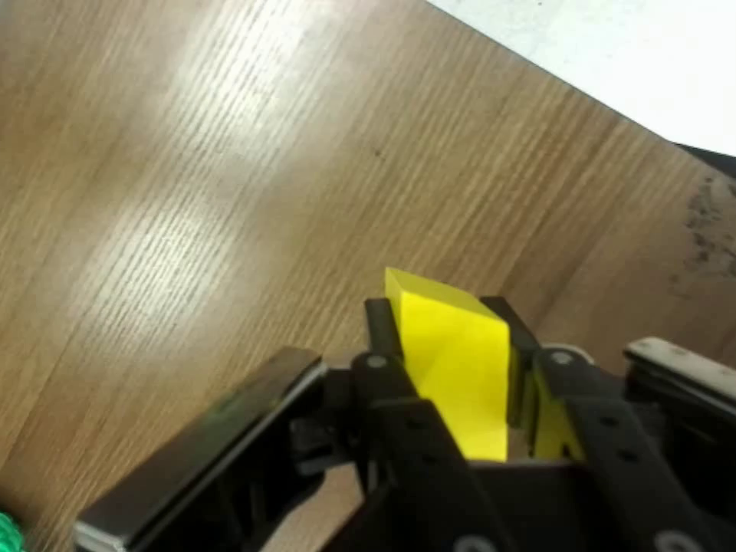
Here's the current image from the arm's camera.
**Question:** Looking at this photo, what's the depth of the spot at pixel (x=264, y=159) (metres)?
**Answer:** 0.276

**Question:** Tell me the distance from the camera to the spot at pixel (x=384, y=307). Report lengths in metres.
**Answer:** 0.158

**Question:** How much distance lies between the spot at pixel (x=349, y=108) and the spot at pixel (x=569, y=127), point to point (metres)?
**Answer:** 0.103

